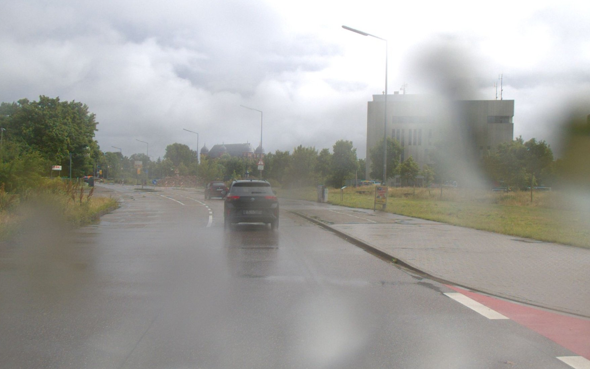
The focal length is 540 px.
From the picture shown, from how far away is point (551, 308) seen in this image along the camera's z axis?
22.1ft

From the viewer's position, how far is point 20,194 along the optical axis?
69.1ft

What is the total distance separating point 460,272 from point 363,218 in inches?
460

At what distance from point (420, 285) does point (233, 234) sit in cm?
910

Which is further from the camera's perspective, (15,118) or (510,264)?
(15,118)

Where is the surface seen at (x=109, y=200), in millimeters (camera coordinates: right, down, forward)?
(-10546, 845, 30700)

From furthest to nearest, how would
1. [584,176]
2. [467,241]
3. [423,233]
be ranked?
[584,176]
[423,233]
[467,241]

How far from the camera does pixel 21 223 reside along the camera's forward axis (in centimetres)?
1409

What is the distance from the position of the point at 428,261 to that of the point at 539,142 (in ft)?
106

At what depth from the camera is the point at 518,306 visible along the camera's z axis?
6874 mm

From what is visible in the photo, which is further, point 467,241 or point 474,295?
point 467,241

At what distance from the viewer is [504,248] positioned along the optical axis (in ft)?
38.7

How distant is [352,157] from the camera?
72.8 metres

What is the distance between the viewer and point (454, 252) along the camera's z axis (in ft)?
37.1

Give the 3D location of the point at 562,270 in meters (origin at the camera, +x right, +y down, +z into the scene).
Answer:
(4.47, 1.37, 9.07)

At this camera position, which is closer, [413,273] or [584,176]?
[413,273]

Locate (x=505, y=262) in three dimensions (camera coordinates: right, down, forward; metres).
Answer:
(3.87, 1.36, 9.99)

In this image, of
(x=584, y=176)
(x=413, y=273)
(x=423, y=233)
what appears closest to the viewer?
(x=413, y=273)

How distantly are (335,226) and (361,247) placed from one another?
461 centimetres

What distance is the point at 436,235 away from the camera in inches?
572

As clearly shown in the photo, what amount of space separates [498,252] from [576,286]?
3.46 meters

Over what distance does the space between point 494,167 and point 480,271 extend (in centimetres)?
5687

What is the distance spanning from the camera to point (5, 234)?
12774 millimetres
